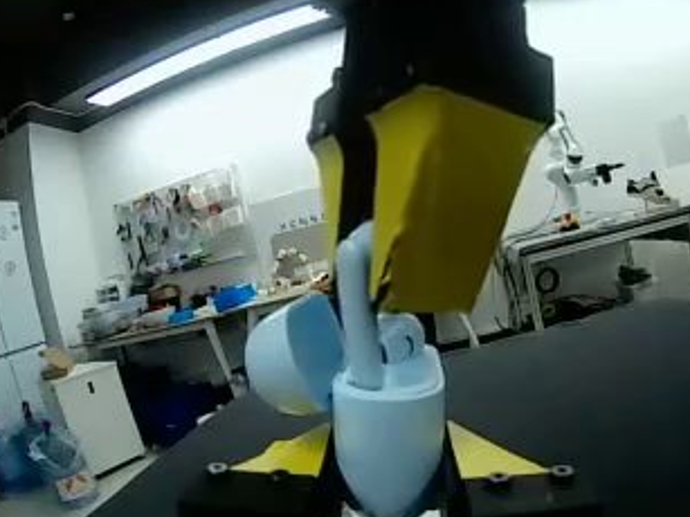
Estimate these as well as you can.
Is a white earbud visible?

yes

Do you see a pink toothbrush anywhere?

no

